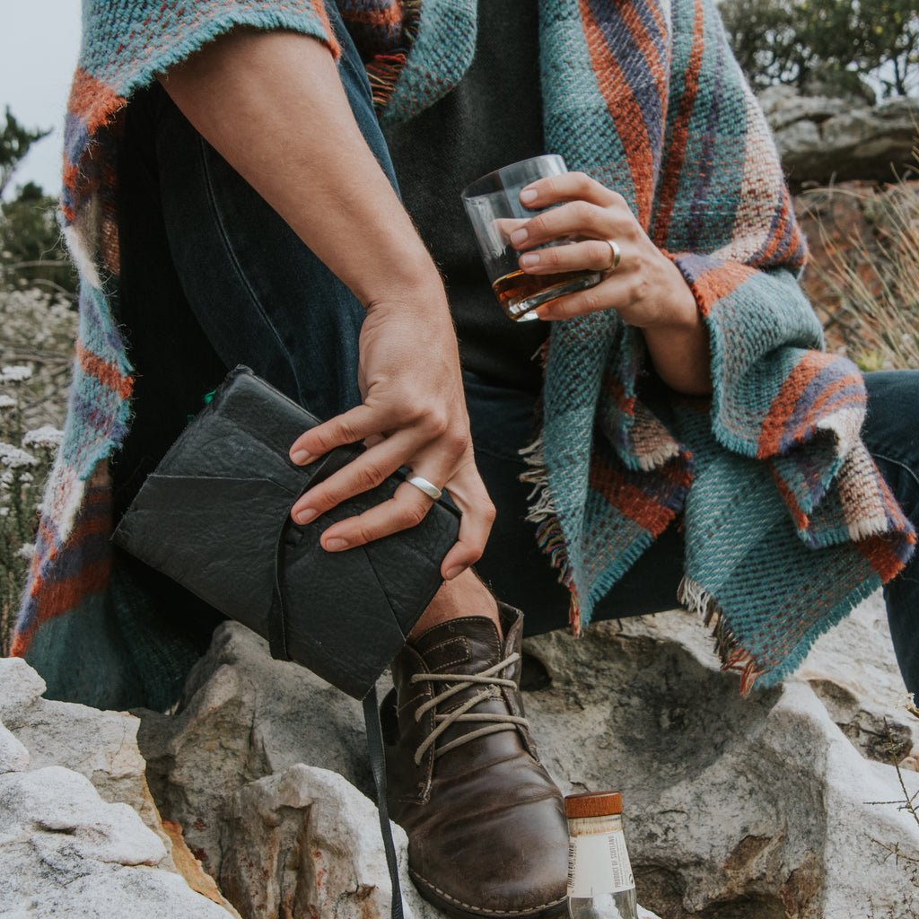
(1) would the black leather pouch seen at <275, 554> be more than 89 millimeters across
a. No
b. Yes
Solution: b
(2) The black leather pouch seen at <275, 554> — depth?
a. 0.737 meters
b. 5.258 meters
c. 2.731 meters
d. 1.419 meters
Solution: a
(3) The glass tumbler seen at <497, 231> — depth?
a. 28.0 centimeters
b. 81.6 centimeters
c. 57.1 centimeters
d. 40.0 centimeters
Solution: b
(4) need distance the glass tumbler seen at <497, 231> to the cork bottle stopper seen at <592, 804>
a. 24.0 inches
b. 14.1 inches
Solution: b
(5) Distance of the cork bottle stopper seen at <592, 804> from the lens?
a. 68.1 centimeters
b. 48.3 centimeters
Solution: a
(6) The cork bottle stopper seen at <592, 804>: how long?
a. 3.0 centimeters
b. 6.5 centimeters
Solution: a
